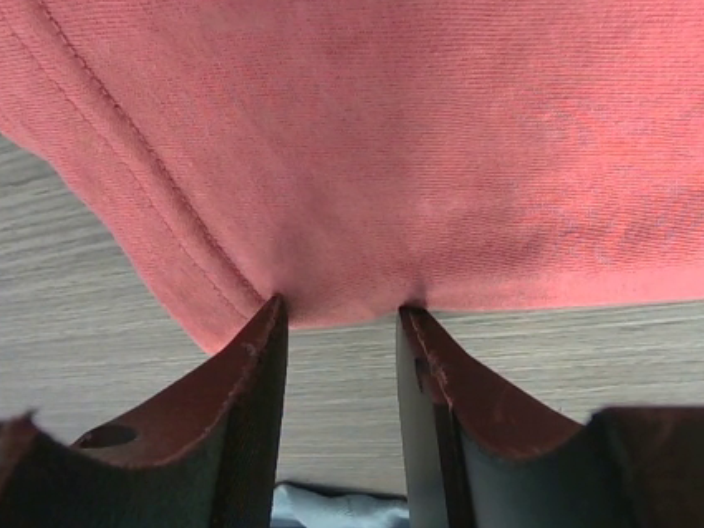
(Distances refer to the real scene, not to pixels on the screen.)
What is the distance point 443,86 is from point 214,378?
0.178ft

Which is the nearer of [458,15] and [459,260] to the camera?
[458,15]

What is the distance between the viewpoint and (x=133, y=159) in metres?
0.114

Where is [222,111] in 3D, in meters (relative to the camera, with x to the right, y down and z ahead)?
(-0.021, -0.025, 0.104)

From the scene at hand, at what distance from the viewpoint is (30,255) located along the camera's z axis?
159 millimetres

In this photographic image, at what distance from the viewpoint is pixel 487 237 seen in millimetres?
116

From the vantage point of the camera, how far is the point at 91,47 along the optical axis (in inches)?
3.79

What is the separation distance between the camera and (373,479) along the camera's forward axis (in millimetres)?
244

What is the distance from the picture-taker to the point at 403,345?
0.404ft

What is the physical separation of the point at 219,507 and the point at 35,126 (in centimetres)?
7.5

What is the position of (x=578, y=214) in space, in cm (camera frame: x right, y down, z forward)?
(3.8, -0.8, 10.8)

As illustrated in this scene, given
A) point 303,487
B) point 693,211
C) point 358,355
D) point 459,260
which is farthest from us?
point 303,487

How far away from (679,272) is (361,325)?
7.3 centimetres

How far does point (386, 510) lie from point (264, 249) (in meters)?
0.158

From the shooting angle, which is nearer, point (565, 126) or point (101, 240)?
point (565, 126)

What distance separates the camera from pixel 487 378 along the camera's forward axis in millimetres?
97

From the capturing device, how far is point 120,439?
0.073 meters

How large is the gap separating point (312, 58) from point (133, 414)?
0.179 ft

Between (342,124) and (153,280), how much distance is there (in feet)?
0.207

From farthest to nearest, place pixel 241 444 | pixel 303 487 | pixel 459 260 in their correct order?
1. pixel 303 487
2. pixel 459 260
3. pixel 241 444

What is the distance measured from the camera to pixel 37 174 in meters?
0.132

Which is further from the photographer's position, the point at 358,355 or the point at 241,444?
the point at 358,355

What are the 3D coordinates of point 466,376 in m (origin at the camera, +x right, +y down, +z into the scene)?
(0.017, 0.017, 0.097)
